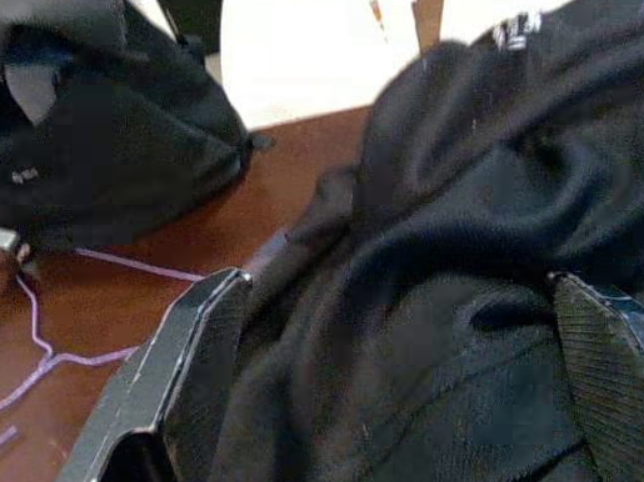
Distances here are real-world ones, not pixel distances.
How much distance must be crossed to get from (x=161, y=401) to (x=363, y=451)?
0.057 m

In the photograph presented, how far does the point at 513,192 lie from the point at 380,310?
1.61 inches

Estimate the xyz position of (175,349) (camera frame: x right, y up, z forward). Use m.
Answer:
(-0.022, -0.016, 0.079)

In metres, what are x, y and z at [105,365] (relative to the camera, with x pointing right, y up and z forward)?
(-0.179, -0.103, 0.439)

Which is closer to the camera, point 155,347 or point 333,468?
point 155,347

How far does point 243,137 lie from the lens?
529 millimetres

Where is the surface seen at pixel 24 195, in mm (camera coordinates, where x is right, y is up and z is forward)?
(-245, 38, 437)

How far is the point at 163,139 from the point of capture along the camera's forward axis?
0.445 metres

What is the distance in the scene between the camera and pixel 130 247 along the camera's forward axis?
540mm

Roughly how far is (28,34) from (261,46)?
0.624 m

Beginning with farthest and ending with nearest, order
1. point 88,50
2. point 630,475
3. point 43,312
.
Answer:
point 43,312 > point 88,50 > point 630,475

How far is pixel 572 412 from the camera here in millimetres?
95

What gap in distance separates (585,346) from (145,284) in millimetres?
458

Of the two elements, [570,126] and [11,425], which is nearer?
[570,126]

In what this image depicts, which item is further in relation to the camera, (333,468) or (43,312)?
(43,312)

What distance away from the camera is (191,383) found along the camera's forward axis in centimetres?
7.8

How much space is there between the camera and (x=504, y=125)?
125mm

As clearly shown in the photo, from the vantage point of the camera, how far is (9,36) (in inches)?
13.86

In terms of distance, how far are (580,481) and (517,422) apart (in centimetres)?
1.4

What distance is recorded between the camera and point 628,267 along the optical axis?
0.104 m

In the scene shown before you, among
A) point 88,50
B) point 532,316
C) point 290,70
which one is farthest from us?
point 290,70

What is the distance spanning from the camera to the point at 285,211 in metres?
0.503

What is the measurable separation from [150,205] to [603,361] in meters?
0.456
